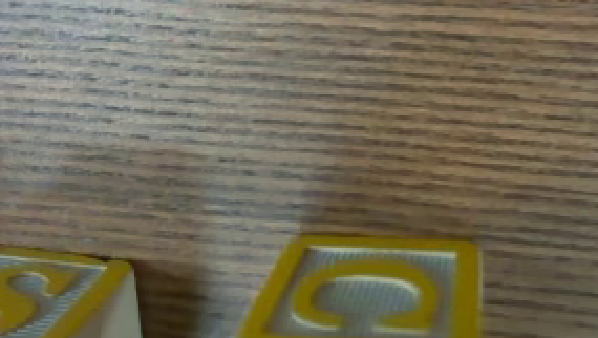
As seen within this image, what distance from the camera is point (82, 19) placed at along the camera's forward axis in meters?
0.105

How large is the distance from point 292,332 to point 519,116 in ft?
0.140

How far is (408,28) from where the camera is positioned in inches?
3.63

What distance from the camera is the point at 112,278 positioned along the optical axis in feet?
0.373

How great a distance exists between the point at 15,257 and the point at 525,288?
0.278 ft

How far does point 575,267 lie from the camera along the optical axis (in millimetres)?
98

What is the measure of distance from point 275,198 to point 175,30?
0.029 meters

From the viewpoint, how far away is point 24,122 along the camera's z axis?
0.114 metres

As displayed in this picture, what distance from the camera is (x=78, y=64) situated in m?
0.108

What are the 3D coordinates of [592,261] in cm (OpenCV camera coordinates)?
(4.4, 1.4, 9.7)

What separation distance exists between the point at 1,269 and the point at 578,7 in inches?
3.87

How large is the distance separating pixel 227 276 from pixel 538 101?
5.7cm

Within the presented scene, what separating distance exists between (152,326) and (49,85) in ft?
0.147

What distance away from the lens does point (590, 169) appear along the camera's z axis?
0.092m

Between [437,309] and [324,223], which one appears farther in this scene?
[324,223]

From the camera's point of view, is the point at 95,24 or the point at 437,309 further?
the point at 95,24

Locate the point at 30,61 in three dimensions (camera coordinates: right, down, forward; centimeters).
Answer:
(-4.1, -1.7, 11.0)

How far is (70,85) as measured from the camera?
0.359 feet

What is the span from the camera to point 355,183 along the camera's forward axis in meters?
0.103

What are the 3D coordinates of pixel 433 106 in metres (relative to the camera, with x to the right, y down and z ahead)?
(0.019, -0.009, 0.095)
